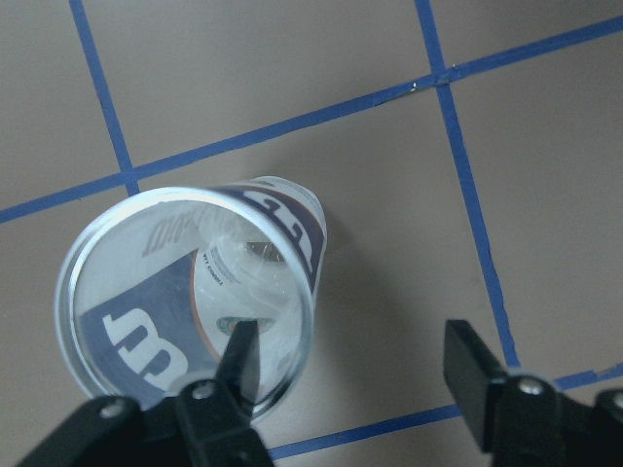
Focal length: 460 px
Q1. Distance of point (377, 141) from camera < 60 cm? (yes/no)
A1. Yes

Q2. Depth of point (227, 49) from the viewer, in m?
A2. Approximately 0.339 m

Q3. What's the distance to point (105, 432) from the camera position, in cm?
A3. Approximately 9.3 cm

